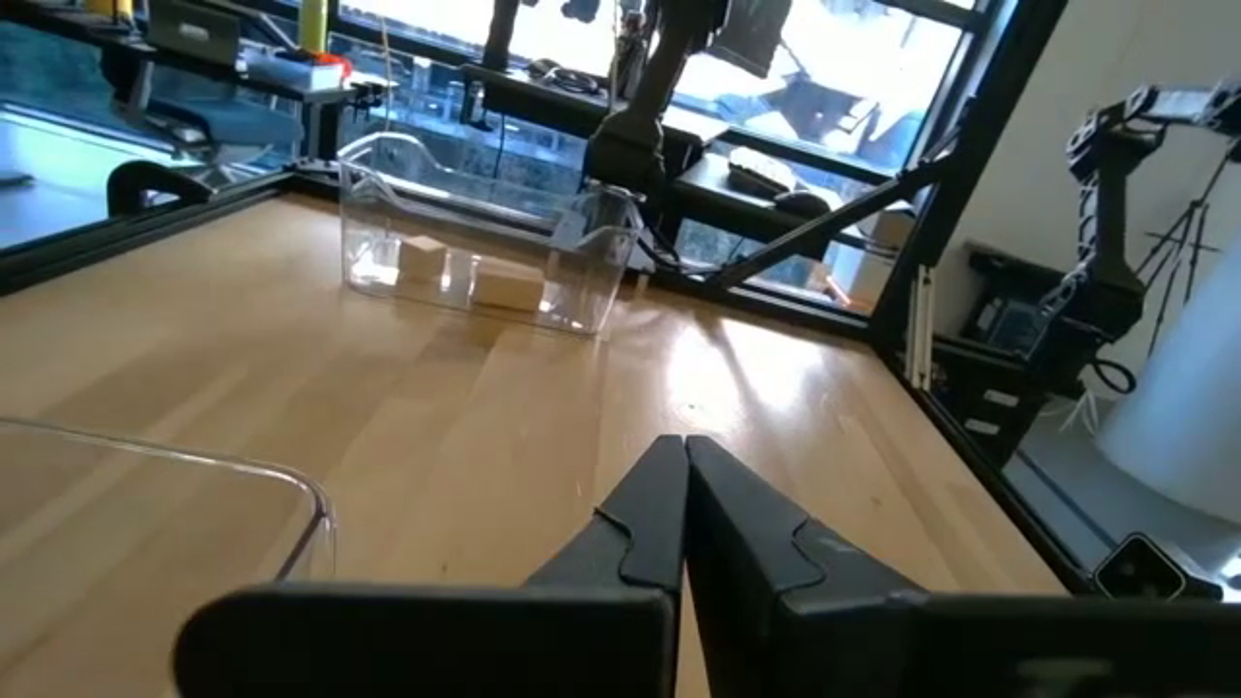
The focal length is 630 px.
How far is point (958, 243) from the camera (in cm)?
332.8
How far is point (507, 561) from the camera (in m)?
0.310
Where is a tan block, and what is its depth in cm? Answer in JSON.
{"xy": [507, 282], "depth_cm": 55.7}
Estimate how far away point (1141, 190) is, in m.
3.144
